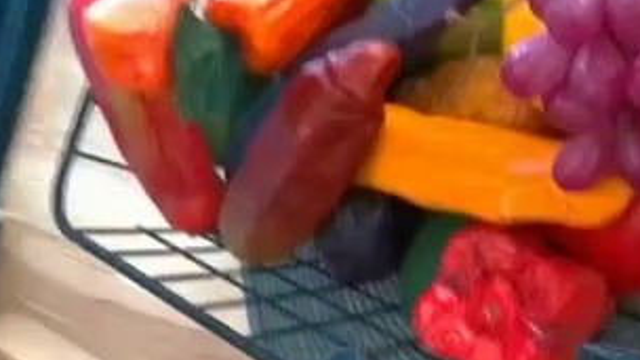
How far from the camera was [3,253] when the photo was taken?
0.580 m

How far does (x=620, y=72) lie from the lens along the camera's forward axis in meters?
0.192

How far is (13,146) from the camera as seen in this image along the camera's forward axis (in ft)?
1.978

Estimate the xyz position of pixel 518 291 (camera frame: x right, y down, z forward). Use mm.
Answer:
(73, 40, 239)

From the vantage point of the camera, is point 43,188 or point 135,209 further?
point 43,188

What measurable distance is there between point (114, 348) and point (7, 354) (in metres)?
0.125

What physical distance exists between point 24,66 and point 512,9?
18.35 inches

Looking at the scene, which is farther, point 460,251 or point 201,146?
point 201,146

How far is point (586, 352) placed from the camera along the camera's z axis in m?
0.093

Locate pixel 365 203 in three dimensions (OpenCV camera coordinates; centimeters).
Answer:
(2.1, 1.1, 30.2)

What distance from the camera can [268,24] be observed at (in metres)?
0.293

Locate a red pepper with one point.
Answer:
[514,308]

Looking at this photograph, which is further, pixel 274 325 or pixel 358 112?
pixel 274 325

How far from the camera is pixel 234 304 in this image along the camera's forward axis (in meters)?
0.420

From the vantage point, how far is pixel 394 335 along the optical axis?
1.150 ft

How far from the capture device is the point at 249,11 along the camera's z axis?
0.960ft

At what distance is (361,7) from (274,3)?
0.046 meters

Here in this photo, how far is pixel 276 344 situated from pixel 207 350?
57mm
